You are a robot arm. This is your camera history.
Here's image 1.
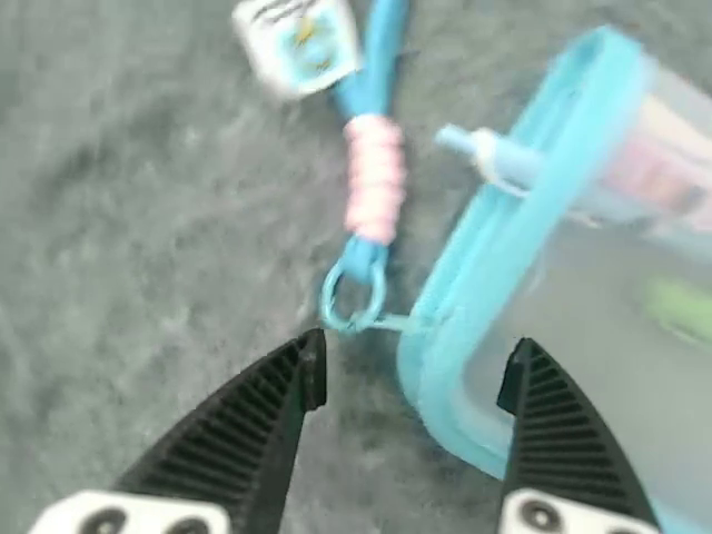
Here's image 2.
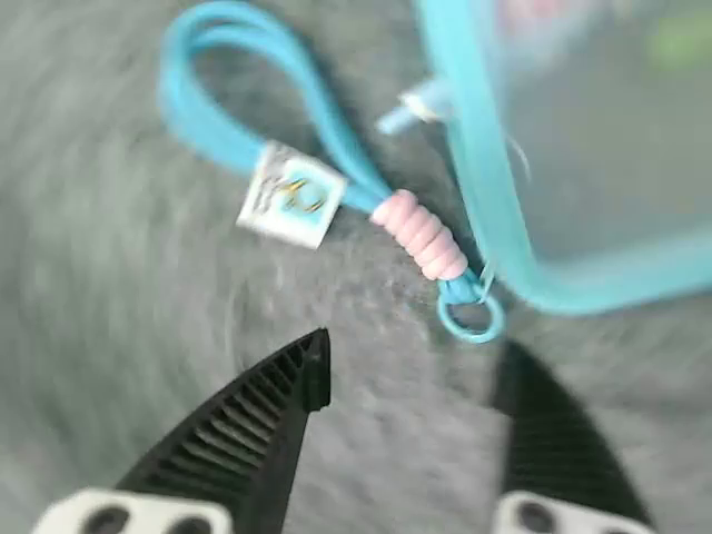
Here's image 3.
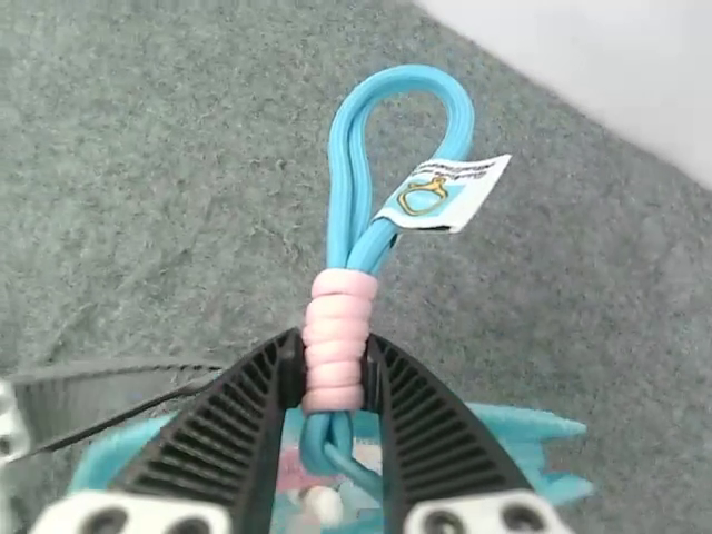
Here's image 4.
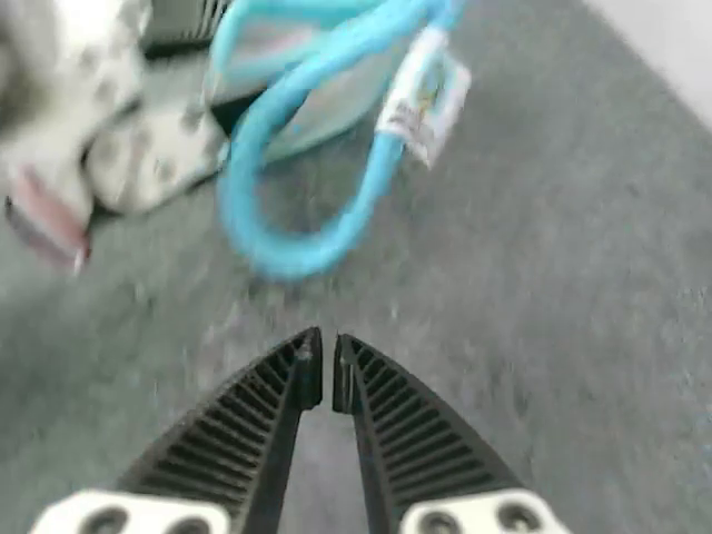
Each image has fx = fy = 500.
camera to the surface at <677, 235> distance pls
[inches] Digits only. 15.9
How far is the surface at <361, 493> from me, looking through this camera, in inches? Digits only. 12.3
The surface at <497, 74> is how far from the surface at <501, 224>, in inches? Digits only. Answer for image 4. 5.0
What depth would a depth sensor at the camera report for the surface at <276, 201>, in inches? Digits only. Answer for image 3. 14.1
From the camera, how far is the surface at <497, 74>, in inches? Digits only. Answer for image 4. 15.9
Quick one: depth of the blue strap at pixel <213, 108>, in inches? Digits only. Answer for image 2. 7.3
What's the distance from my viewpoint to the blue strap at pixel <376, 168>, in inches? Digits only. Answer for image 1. 5.5
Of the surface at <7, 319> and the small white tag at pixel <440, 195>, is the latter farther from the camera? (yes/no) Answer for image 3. No
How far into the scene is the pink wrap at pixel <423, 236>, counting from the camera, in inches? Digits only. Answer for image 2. 6.8
